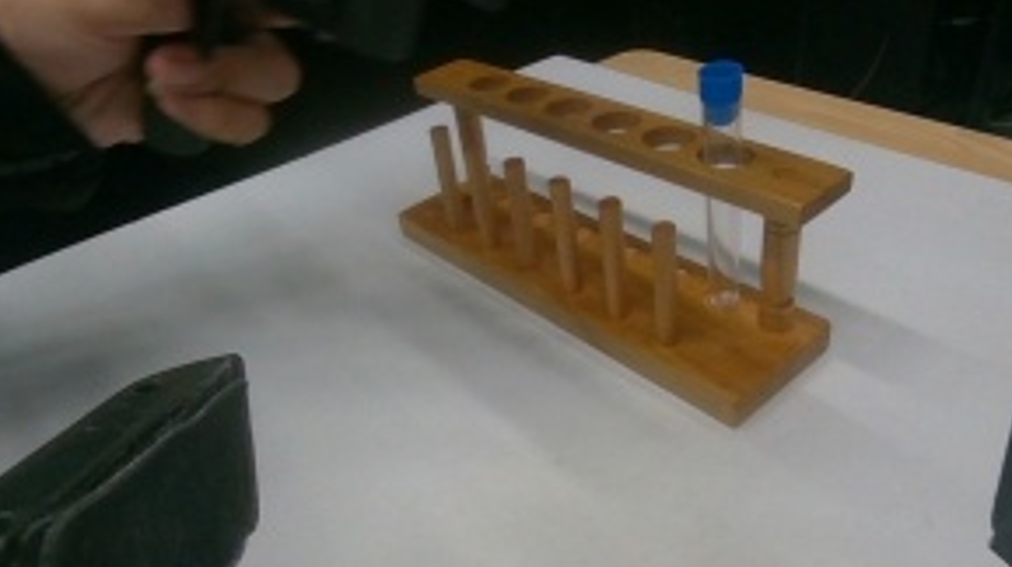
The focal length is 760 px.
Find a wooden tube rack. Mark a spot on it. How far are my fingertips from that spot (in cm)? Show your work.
Where the fingertips would meet: pixel (605, 386), depth ~ 11.2 cm
Wooden tube rack: pixel (765, 334), depth ~ 32.4 cm
Forward = object depth - fingertip depth = 32.4 - 11.2 = 21.2 cm
Right of the fingertips ~ 8.5 cm
Down from the fingertips ~ -1.0 cm
Distance = sqrt(forward**2 + right**2 + down**2) = sqrt(21.2**2 + 8.5**2 + (-1.0)**2) = 22.9 cm
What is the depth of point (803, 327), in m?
0.325
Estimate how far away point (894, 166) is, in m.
0.456
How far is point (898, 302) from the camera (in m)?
0.354
